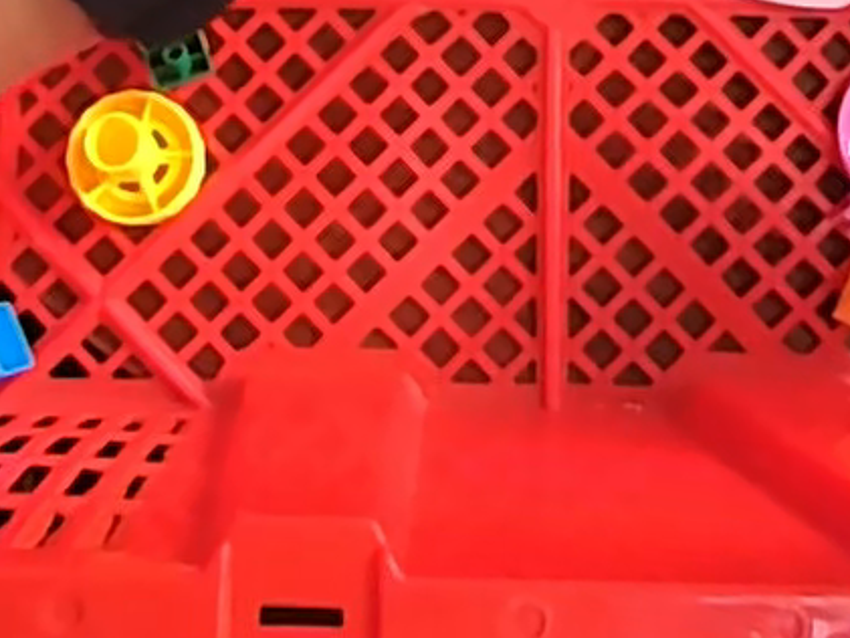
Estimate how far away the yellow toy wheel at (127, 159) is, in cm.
43.1
